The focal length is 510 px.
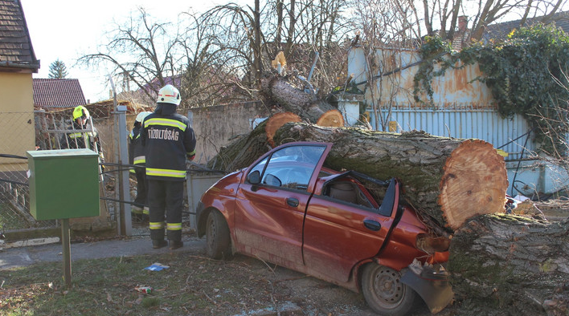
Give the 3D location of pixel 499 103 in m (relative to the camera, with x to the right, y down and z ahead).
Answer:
(4.62, -1.17, 10.81)

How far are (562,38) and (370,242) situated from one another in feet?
30.0

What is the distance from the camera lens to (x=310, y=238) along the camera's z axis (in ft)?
15.3

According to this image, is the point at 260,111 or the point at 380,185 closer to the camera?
the point at 380,185

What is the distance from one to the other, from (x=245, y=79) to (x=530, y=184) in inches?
337

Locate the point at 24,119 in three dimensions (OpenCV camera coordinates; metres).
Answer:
(-5.71, -0.84, 11.14)

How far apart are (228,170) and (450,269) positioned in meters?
4.46

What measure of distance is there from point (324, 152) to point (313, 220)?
69 centimetres

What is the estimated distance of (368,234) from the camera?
4159mm

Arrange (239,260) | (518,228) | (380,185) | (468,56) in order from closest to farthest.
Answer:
(518,228), (380,185), (239,260), (468,56)

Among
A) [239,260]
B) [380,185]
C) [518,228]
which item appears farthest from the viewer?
[239,260]

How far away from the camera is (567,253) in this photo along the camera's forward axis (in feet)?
10.7

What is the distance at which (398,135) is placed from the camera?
486 centimetres

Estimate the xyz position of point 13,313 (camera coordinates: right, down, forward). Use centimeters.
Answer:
(-220, 127, 412)

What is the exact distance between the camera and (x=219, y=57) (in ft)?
49.9

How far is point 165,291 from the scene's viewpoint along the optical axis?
4794 millimetres

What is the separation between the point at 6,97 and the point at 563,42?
40.0ft

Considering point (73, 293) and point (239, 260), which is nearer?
point (73, 293)

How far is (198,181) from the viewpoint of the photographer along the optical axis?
23.9 feet

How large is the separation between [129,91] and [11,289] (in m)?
17.0

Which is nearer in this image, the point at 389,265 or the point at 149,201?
the point at 389,265

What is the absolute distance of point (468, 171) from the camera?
416 cm

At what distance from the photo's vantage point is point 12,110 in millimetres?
11181
